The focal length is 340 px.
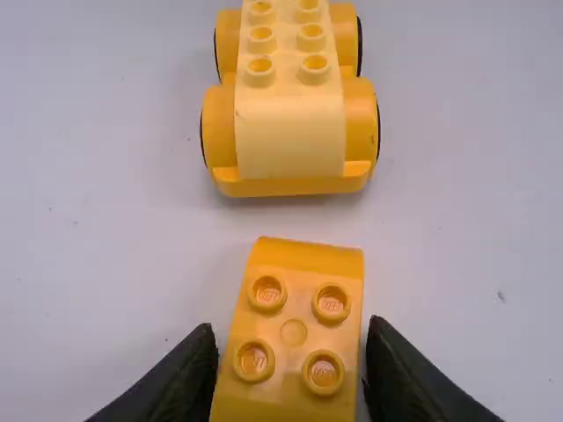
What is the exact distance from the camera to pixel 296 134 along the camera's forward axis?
0.099 metres

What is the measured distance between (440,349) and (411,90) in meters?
0.110

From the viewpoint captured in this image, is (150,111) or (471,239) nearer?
(471,239)

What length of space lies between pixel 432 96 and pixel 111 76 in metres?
0.152

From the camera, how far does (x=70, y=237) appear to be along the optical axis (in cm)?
12.1

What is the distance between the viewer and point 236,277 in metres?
0.111

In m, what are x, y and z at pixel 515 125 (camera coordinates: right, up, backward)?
(0.093, 0.037, -0.140)

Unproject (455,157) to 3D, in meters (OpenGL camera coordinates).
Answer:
(0.064, 0.022, -0.133)

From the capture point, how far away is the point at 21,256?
0.118 metres

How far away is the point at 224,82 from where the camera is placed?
11.6 cm

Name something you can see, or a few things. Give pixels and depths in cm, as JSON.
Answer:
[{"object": "yellow block", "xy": [295, 330], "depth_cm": 8.2}]

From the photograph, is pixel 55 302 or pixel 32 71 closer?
pixel 55 302

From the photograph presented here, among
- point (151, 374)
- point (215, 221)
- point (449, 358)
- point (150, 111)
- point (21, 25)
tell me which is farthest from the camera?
point (21, 25)

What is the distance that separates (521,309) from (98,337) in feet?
0.421

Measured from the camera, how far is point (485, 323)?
101 millimetres

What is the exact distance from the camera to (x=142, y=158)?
13.8 cm

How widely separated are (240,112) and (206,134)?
0.014 metres

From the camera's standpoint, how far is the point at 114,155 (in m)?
0.140
